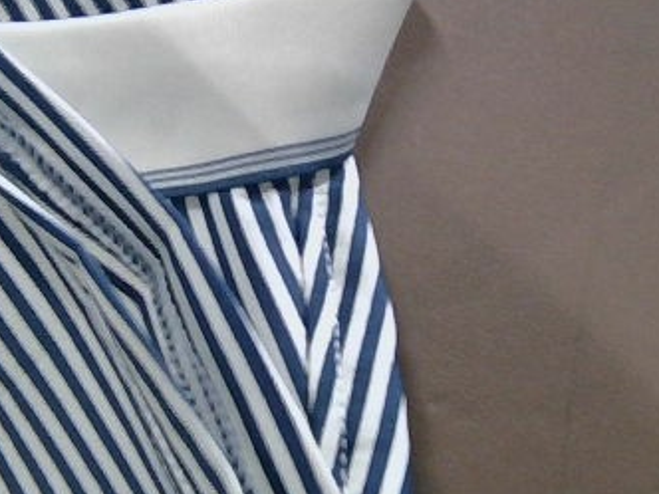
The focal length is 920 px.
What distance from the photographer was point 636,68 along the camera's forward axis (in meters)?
0.19

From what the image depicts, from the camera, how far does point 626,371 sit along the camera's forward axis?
18.3 cm

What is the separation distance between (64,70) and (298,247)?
0.06m

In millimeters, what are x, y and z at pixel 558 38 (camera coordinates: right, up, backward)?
(47, 43, -196)

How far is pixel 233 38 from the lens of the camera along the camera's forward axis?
193mm

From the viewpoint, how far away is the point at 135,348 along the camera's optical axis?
183mm

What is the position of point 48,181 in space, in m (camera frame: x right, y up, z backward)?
(-0.059, 0.014, -0.190)

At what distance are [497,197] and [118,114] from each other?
81mm

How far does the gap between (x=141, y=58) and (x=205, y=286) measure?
0.05m

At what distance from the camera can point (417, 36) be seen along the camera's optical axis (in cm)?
20.0

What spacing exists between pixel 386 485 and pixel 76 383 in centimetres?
6.7

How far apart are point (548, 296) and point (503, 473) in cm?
3.6

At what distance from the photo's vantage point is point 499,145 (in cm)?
19.3

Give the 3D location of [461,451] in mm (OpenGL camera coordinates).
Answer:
(26, -41, -184)

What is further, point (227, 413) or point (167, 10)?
point (167, 10)

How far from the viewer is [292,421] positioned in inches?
6.74

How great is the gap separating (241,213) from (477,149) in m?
0.05

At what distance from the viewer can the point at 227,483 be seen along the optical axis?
0.568 feet

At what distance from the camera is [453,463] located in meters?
0.18
